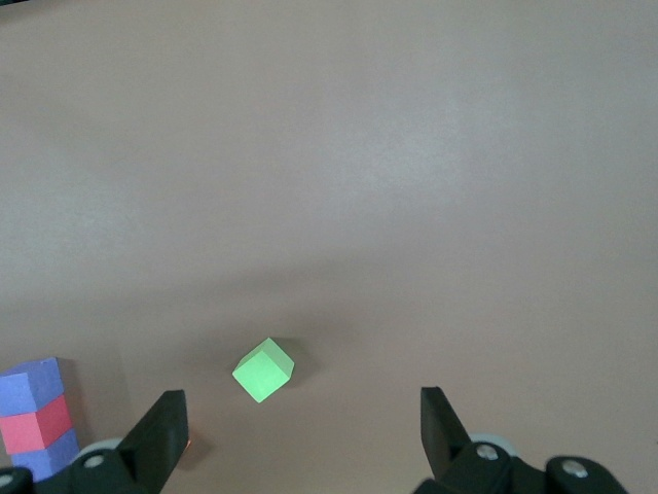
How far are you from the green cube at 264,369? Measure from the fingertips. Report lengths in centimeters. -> Estimated at 42.8 centimeters.
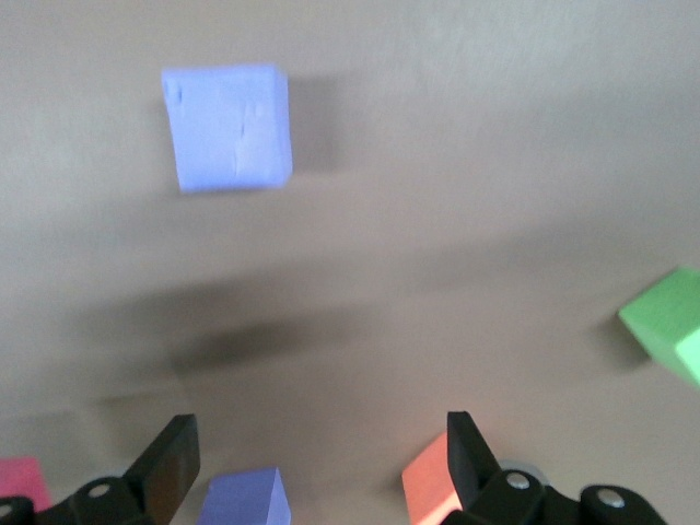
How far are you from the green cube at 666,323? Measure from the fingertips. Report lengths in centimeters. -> Estimated at 27.2 centimeters.
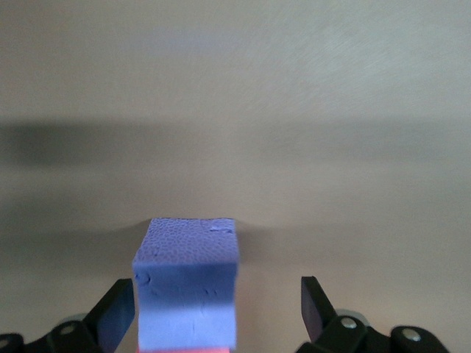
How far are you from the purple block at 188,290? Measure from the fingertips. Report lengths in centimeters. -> Estimated at 1.9 centimeters.
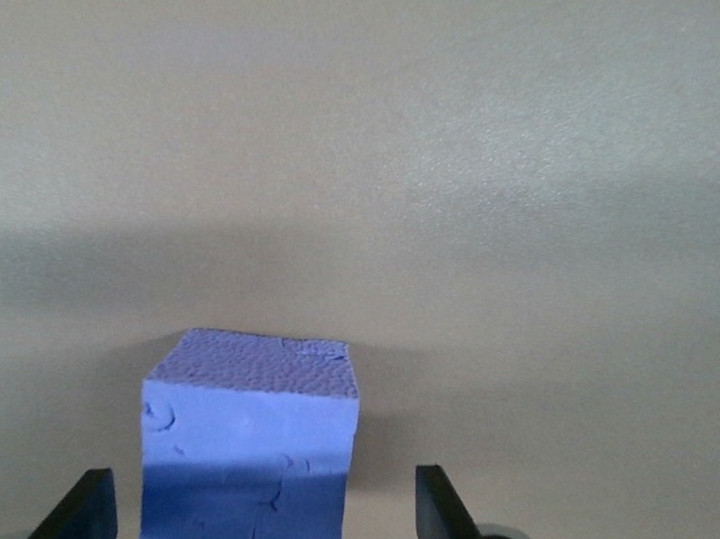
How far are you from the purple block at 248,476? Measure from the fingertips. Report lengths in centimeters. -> Estimated at 3.0 centimeters.
